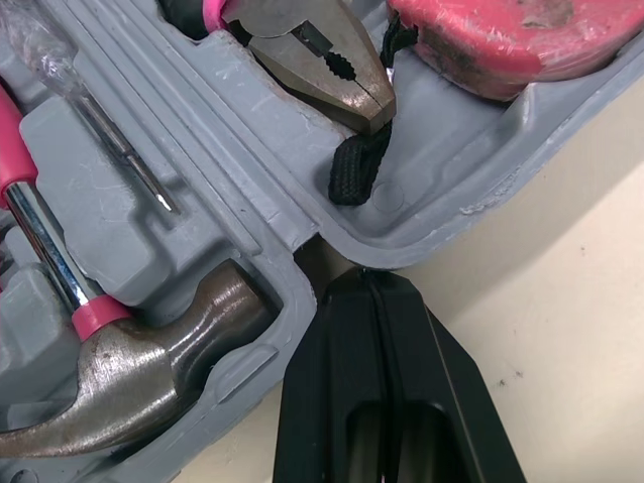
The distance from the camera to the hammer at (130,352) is 9.0 centimeters.
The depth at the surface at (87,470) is 8.9 centimeters.
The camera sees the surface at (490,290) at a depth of 10.4 centimeters.
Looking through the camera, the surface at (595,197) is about 10.5 centimeters away.
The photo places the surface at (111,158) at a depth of 10.4 centimeters.
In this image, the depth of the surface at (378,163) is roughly 9.7 centimeters.
